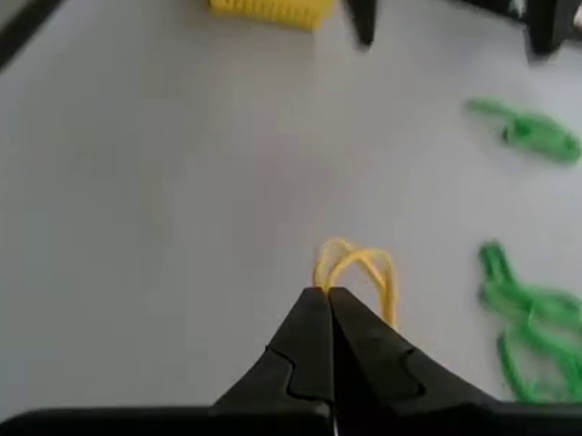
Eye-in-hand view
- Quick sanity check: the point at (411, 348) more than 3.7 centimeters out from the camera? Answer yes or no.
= yes
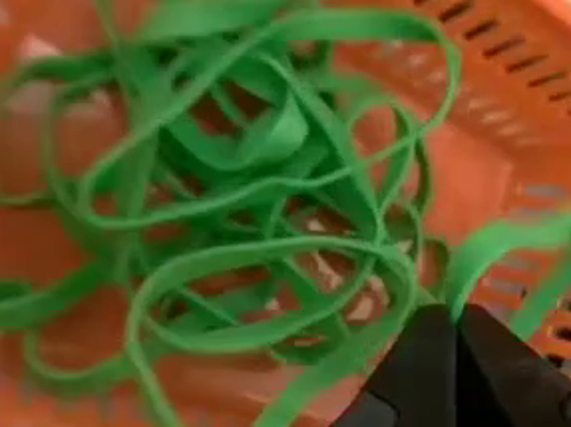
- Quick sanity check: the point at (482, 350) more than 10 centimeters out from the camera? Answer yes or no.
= no
